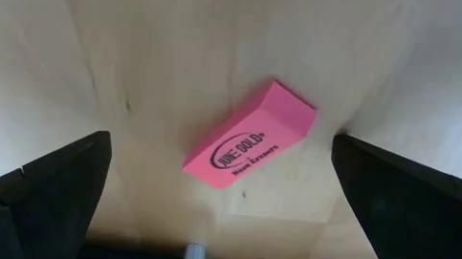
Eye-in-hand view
> Does a 0.01 meters opening suffice to grasp the pink eraser seen at (250, 142) across its width? Return a boolean.
false
> From this vantage point, how far off is the pink eraser seen at (250, 142), in meters?
around 0.104 meters
